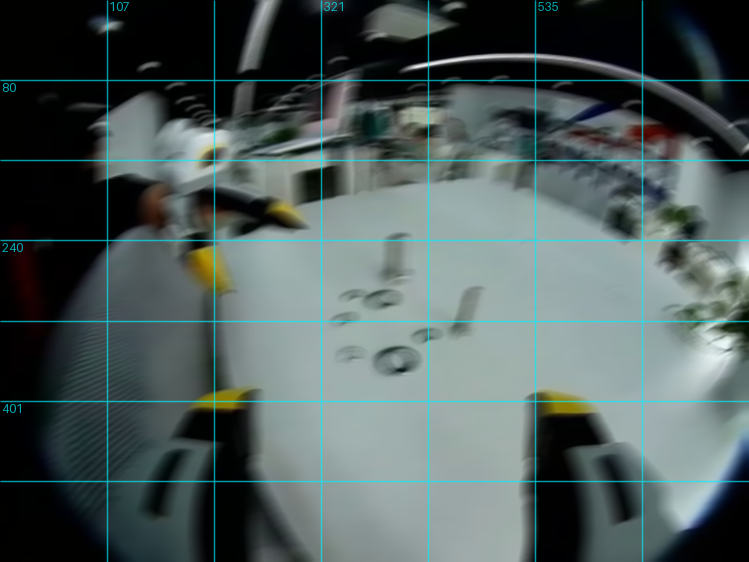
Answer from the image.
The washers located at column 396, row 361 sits twenty-three centimetres from the camera.
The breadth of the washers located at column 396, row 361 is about four centimetres.
